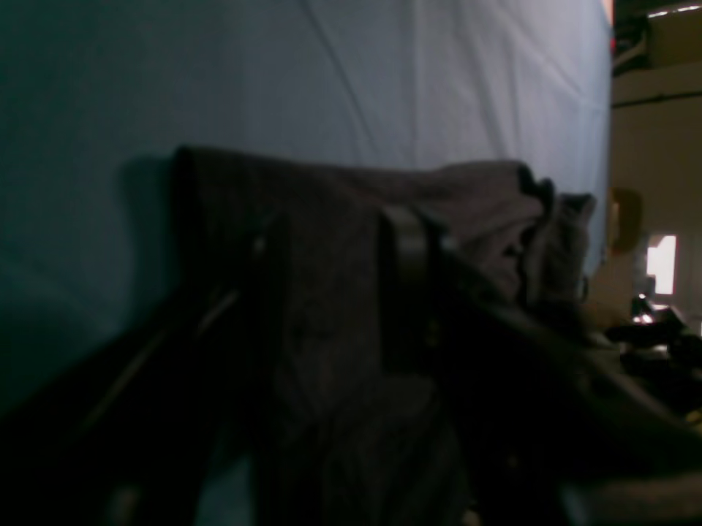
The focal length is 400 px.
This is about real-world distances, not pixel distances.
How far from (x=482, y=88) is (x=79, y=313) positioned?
1.059 feet

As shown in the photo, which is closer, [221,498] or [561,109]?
[221,498]

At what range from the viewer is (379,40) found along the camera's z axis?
207 millimetres

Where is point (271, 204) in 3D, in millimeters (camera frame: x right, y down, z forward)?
(-29, -21, 145)

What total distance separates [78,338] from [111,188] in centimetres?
4.1

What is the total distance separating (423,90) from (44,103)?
0.20 meters

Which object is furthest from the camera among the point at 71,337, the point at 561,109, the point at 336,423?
the point at 561,109

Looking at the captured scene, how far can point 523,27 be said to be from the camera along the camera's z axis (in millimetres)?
405

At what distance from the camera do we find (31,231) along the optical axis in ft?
0.31

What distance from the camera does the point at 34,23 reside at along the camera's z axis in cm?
9.3

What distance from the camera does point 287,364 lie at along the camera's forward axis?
0.490ft

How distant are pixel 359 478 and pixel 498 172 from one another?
0.823 ft

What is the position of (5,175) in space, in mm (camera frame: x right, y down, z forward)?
(-79, -20, 89)

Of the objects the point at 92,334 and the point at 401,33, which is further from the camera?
the point at 401,33

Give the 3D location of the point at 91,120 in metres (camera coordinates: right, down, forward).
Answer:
(-0.068, -0.038, 0.103)

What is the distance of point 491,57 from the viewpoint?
33.6 centimetres

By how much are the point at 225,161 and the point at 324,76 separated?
0.07 m

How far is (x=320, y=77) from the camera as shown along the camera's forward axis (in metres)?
0.17

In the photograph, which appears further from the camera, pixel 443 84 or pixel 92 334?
pixel 443 84

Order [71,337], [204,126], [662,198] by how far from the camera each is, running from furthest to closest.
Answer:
[662,198]
[204,126]
[71,337]

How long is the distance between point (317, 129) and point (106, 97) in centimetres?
8.5

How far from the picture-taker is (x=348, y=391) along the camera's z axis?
174 millimetres

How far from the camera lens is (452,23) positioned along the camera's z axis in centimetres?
27.5
